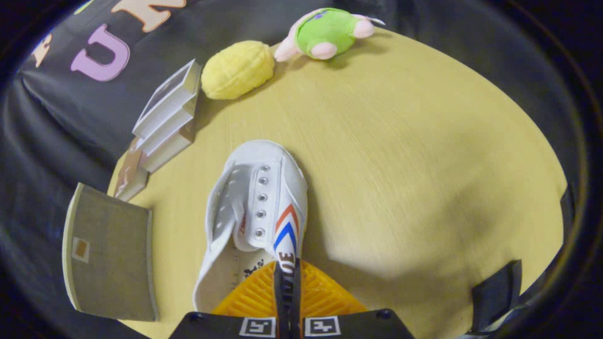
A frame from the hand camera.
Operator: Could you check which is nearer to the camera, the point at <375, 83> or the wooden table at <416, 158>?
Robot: wooden table at <416, 158>
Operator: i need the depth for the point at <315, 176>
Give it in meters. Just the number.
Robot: 0.235
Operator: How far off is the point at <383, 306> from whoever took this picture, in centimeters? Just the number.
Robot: 13.2
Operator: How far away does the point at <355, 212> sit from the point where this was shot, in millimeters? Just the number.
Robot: 195
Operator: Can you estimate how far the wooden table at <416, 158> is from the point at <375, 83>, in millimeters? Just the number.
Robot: 155
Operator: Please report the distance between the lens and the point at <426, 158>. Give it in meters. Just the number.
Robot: 0.193
